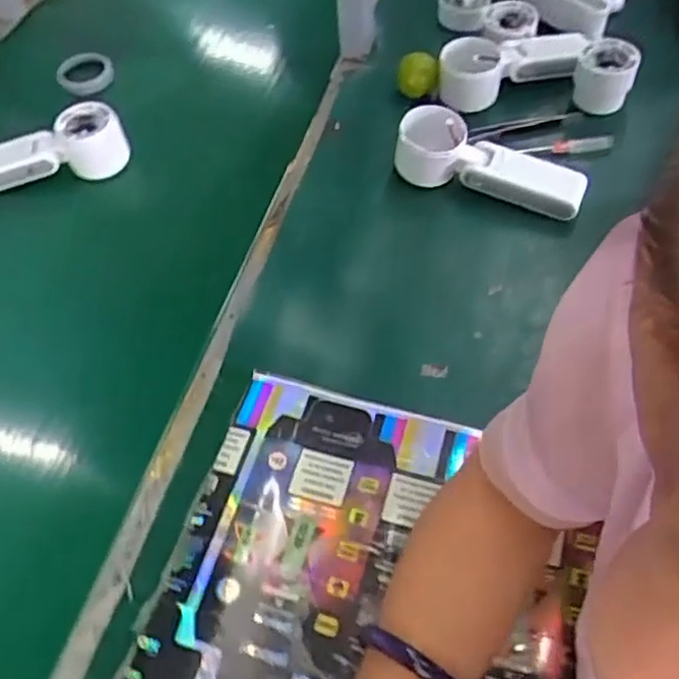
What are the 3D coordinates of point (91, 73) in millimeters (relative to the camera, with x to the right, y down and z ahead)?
(-276, -296, 770)

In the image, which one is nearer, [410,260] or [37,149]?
[410,260]

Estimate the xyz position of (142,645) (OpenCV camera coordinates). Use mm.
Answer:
(-122, 190, 428)

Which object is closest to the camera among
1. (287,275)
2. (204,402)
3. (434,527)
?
(434,527)

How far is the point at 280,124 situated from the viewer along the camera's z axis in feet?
5.751

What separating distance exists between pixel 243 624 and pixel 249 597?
17mm

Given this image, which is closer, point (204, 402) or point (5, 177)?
point (204, 402)

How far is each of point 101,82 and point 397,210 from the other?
1.277 feet

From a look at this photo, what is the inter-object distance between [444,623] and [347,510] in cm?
10.6

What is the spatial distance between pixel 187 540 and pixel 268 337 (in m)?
0.171

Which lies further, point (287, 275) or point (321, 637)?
point (287, 275)

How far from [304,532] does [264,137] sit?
4.820 feet

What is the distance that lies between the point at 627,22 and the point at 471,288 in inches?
14.96

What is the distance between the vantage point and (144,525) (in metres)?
0.474

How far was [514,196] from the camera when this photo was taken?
59.3 centimetres

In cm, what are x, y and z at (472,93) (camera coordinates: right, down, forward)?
(12.5, -23.2, 65.0)

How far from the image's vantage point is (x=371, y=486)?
1.583 ft

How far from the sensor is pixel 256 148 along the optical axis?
1.796 m

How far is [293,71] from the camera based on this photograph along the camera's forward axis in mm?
1569

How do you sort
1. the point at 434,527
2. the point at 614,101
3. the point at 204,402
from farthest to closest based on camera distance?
1. the point at 614,101
2. the point at 204,402
3. the point at 434,527

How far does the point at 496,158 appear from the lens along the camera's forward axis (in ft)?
1.966

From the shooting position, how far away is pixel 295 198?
0.635 meters

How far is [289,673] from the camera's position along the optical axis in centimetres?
42.2
